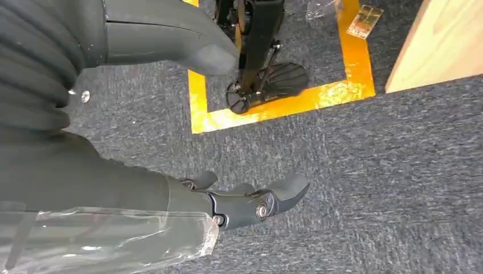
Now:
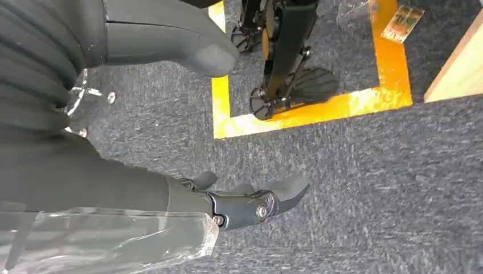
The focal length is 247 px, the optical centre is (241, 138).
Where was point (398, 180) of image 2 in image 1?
[365, 165]
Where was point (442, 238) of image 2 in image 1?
[404, 215]
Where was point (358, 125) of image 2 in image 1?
[328, 116]
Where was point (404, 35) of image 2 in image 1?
[366, 32]
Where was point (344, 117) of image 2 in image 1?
[315, 108]
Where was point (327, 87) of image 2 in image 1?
[299, 80]
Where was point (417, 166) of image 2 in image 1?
[381, 151]
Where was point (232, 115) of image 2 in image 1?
[209, 110]
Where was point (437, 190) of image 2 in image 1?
[399, 172]
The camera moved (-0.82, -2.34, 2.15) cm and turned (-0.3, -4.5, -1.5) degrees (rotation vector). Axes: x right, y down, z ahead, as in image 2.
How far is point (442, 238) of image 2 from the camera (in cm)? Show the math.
Match in image 1: (404, 215)
Lens distortion: small
Without the rotation = (404, 215) rotated by (0.3, 4.5, 1.5) degrees = (431, 223)
Shift in y = 223 - 238 = -15 px
Pixels from centre = 223 - 138 = 85 px
Depth = (focal length * move down - pixels from centre * move ahead) / shift = (247 * (-2.34) - 85 * 2.15) / (-15) = (-577.98 - 182.75) / (-15) = -760.73 / (-15) = 50.7 cm
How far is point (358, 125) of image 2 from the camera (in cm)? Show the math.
Match in image 1: (328, 116)
Lens distortion: small
Without the rotation = (328, 116) rotated by (0.3, 4.5, 1.5) degrees = (351, 117)
Shift in y = 117 - 125 = -8 px, too small to triangulate
Estimated depth ≈ 60.5 cm
